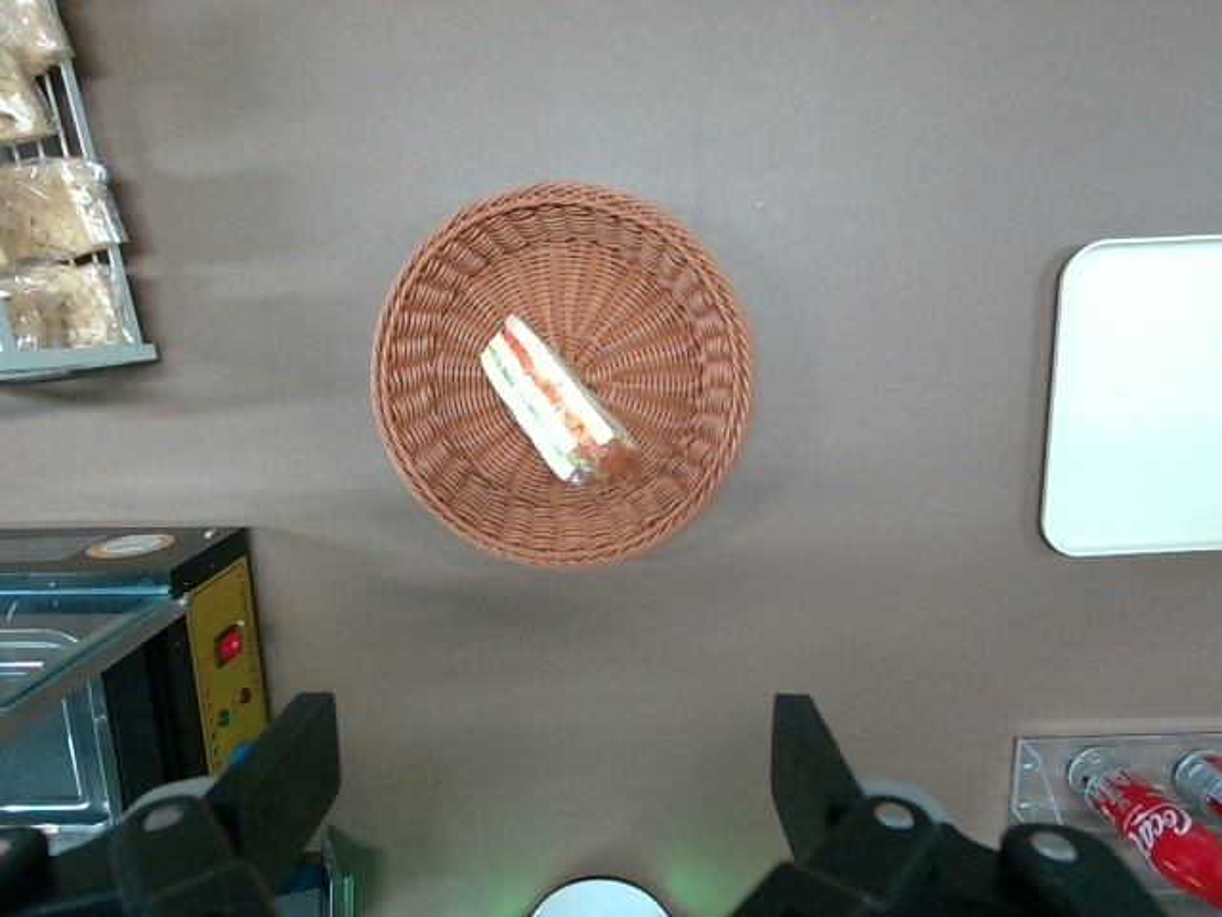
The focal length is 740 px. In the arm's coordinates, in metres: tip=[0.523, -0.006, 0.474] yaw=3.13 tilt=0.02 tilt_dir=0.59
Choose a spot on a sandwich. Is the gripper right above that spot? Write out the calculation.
Sandwich: pixel (554, 402)
Going straight down, the gripper lands at: (603, 456)
Error right in the image ≈ -0.034 m
Error up in the image ≈ 0.035 m
Image right, in the arm's axes = (cos(yaw), sin(yaw)) = (cos(3.13), sin(3.13)) = (-1.000, 0.012)
Image up, in the arm's axes = (-sin(yaw), cos(yaw)) = (-0.012, -1.000)
Move = error right × image right + error up × image up = -0.034 × (-1.000, 0.012) + 0.035 × (-0.012, -1.000) = (0.034, -0.035) m
Target = tip + move = (0.523, -0.006) + (0.034, -0.035) = (0.557, -0.041) m
Length of the move = √(0.034² + (-0.035)²) = 0.049 m
Lined up (within 0.02 m)? 0.049 ≥ 0.02, so no
